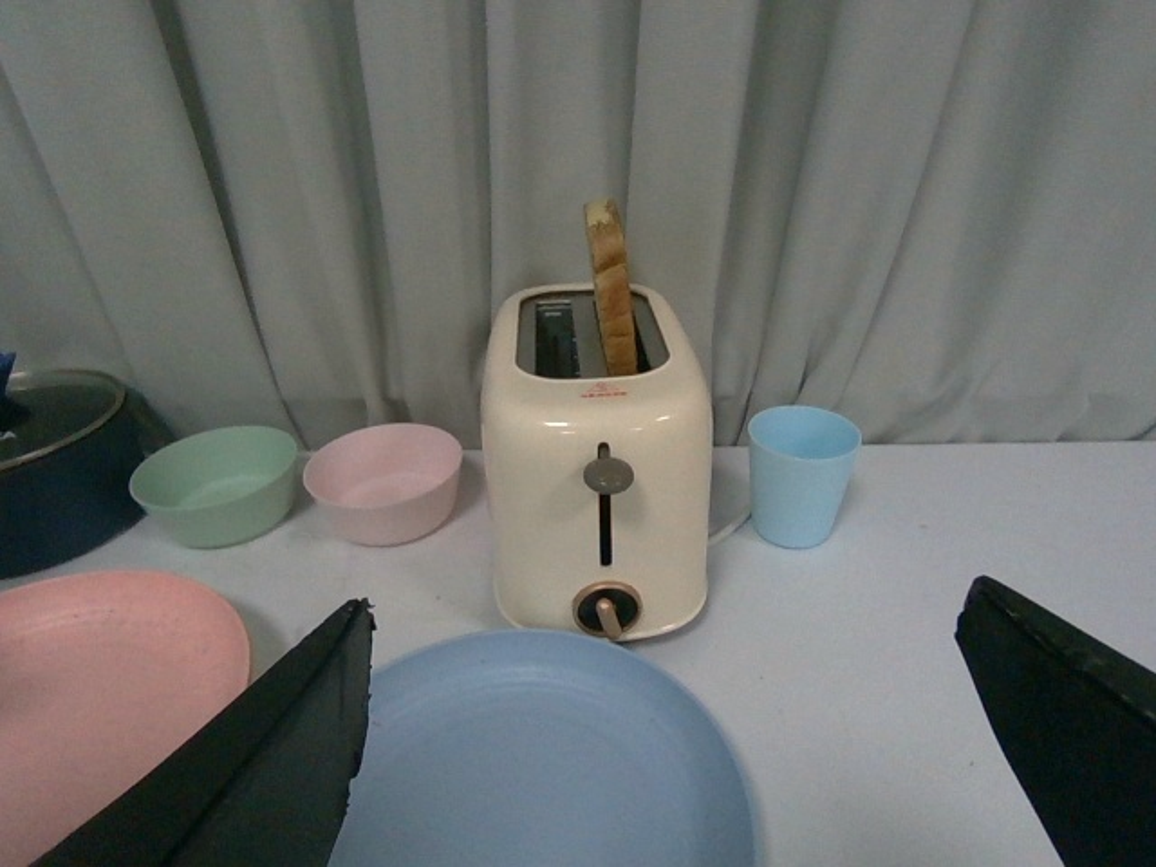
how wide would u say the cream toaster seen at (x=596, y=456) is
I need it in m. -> 0.121 meters
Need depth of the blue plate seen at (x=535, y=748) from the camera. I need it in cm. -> 37.0 centimeters
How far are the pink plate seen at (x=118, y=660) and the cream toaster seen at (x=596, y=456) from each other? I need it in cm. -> 31.9 centimeters
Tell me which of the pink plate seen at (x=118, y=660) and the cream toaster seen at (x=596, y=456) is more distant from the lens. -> The pink plate
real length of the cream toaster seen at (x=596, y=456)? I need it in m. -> 0.198 meters
